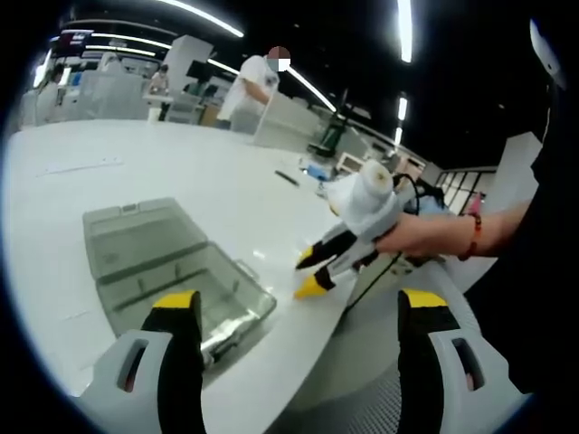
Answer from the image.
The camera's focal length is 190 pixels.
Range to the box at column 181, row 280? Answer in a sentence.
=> The distance from the camera to the box at column 181, row 280 is 198mm.
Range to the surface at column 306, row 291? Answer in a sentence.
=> The distance from the camera to the surface at column 306, row 291 is 247mm.
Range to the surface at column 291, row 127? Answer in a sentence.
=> The distance from the camera to the surface at column 291, row 127 is 1327mm.
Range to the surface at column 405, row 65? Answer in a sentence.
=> The distance from the camera to the surface at column 405, row 65 is 2088mm.
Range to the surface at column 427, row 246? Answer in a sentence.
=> The distance from the camera to the surface at column 427, row 246 is 202mm.
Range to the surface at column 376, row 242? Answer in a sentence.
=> The distance from the camera to the surface at column 376, row 242 is 211mm.
